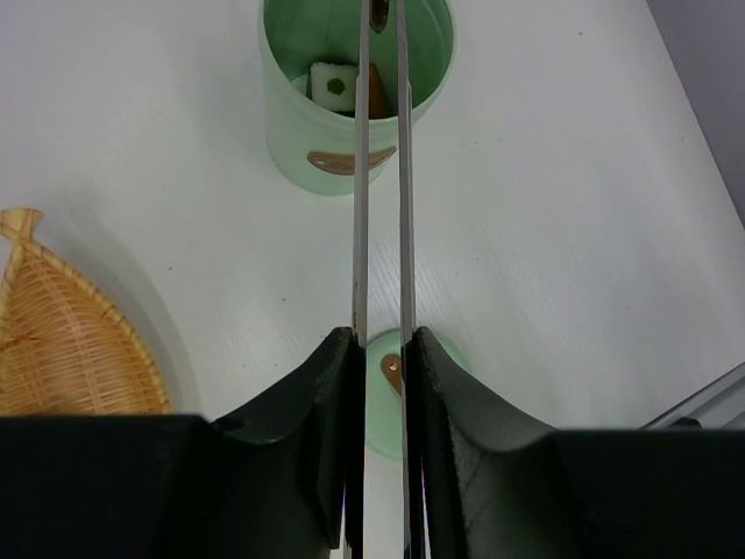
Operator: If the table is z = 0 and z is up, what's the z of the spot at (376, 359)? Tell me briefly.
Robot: It's 2.2 centimetres up.
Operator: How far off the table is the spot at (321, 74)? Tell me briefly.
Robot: Its height is 3.8 centimetres.
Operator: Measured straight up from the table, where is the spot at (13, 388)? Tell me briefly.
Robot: It's 2.5 centimetres up.
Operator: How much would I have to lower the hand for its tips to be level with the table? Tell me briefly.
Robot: I'd estimate 22.7 centimetres.
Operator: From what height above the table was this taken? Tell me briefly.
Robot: It's 37.4 centimetres up.
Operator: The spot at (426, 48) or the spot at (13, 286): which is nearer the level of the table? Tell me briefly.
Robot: The spot at (13, 286) is lower.
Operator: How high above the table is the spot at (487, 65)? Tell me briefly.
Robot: It's 0.0 centimetres up.
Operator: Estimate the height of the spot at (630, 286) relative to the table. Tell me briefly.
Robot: Its height is 0.0 centimetres.
